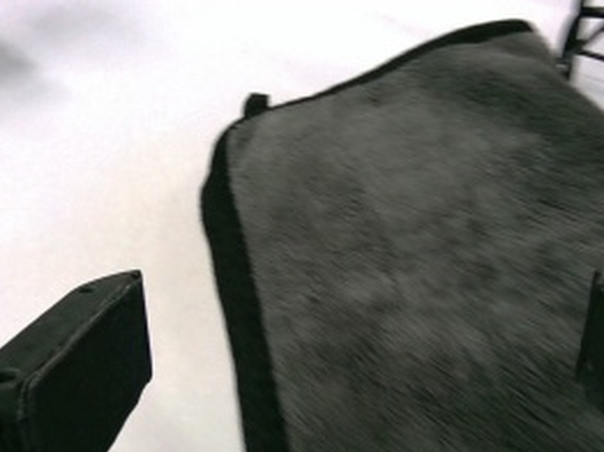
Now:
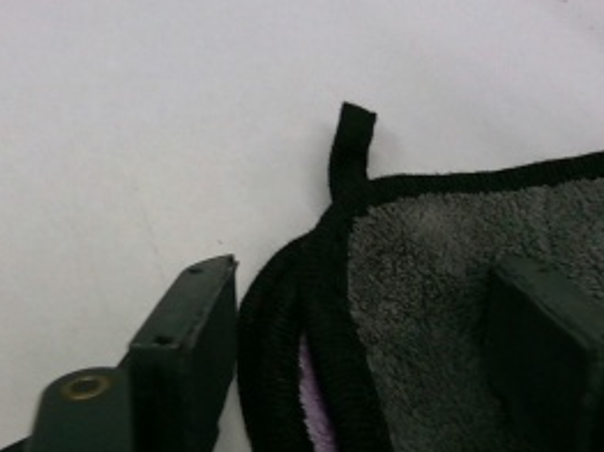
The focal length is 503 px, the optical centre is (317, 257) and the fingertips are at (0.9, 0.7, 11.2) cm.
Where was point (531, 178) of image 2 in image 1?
[324, 93]
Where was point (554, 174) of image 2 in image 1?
[336, 88]
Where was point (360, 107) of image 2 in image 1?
[257, 93]
